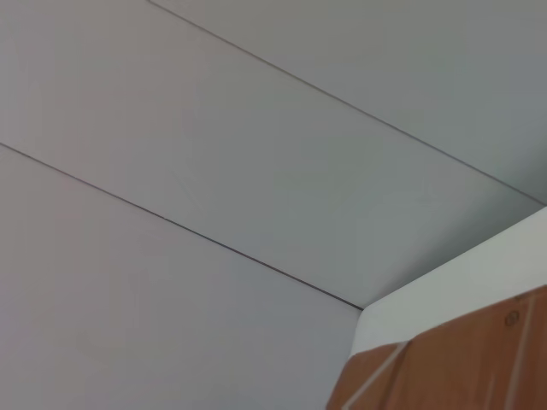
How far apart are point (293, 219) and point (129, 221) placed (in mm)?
275

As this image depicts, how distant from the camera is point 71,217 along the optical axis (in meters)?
0.850

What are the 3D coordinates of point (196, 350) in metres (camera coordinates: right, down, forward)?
(-0.139, 0.241, 0.868)

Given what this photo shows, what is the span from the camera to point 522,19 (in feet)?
1.724

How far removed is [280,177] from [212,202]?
0.426 feet

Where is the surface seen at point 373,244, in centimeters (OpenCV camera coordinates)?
(15.0, 6.1, 82.2)

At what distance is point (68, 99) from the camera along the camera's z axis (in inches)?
29.21

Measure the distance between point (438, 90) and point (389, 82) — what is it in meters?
0.058

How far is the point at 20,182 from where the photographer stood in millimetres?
837

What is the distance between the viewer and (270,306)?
0.920 meters

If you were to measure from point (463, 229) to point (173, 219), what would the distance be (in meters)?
0.454

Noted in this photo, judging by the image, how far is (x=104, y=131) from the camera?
0.768 meters

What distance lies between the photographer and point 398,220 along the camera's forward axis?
2.549 feet

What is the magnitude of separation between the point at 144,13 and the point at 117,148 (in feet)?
0.731

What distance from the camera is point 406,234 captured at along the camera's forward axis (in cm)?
79.3

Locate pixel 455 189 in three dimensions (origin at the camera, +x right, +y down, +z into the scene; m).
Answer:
(0.243, -0.024, 0.715)

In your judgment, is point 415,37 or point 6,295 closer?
point 415,37

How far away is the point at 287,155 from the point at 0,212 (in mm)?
470

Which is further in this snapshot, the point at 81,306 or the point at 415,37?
the point at 81,306

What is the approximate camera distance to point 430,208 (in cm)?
74.9

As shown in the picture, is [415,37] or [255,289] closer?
[415,37]
